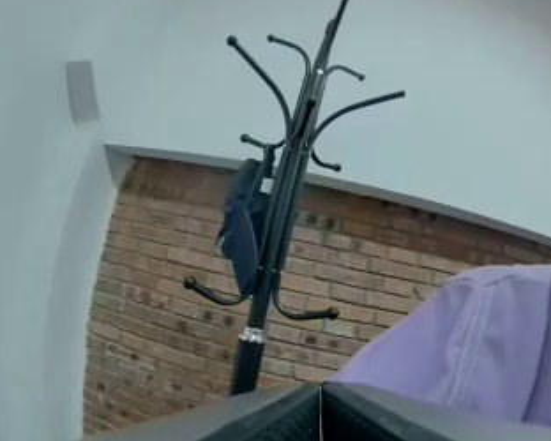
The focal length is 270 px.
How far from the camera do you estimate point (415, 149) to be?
776 mm

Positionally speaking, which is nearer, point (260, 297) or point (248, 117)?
point (260, 297)

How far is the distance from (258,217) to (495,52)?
1.288 m

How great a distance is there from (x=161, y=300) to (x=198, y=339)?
0.196 m

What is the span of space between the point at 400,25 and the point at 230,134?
2.780 feet

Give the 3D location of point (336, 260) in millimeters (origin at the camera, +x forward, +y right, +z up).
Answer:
(871, 204, -132)

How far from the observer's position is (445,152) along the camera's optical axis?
761mm

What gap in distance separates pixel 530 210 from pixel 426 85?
0.580 meters

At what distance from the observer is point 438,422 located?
0.056 metres

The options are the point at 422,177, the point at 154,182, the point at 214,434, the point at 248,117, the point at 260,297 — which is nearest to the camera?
the point at 214,434

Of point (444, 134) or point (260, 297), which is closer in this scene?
point (260, 297)

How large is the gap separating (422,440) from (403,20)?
4.512ft

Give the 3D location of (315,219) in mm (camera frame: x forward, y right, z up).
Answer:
(915, 136, 4)

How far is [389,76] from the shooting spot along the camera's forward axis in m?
0.859

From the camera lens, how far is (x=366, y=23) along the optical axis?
3.106 ft

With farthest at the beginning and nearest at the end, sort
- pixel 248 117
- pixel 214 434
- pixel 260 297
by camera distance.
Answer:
pixel 248 117, pixel 260 297, pixel 214 434

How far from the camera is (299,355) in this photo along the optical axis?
0.803m

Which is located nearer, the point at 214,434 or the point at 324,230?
the point at 214,434

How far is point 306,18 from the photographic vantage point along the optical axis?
38.63 inches

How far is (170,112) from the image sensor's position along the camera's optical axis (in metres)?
0.906

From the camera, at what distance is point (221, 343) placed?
2.772ft

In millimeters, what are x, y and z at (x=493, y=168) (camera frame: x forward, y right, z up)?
(727, 724, 200)

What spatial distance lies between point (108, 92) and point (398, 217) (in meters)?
1.156
